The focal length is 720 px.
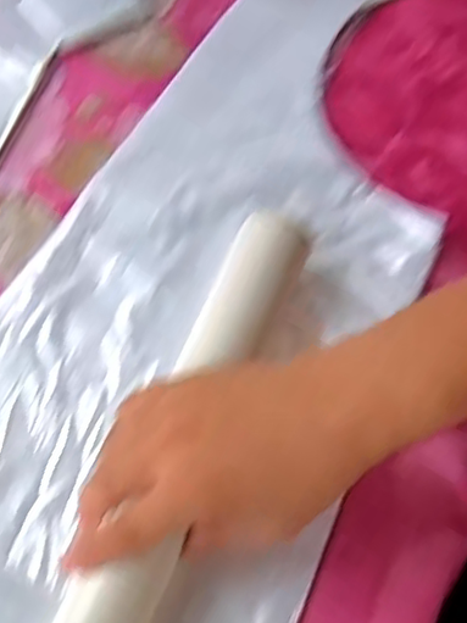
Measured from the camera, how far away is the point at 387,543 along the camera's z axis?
0.347m

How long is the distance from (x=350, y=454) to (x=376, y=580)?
0.094 metres

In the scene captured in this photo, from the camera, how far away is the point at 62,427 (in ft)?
1.203

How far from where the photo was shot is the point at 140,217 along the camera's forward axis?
1.344 feet

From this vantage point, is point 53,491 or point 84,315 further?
point 84,315

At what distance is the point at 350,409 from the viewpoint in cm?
28.1

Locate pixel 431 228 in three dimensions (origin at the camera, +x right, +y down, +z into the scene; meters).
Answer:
(0.105, -0.043, 0.412)

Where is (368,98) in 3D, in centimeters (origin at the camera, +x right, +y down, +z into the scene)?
(7.9, -12.6, 46.1)

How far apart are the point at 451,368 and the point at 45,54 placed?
0.325m

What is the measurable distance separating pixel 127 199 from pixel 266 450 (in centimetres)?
18.9

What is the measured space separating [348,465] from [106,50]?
1.039 feet

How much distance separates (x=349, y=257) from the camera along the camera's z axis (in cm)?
41.0

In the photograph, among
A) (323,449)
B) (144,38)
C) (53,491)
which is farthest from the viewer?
(144,38)

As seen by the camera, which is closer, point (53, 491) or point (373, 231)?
point (53, 491)

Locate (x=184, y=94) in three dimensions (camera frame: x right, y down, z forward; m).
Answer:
(-0.030, -0.126, 0.439)

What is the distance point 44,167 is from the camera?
0.430 m

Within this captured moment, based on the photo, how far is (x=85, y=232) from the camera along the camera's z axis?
40.7cm

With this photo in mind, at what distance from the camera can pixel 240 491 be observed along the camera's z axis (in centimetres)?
28.9

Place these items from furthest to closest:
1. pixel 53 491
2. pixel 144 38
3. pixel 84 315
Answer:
pixel 144 38
pixel 84 315
pixel 53 491

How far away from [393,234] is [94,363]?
0.177 metres

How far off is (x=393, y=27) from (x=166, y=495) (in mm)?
338

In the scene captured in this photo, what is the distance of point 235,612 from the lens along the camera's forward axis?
13.08 inches
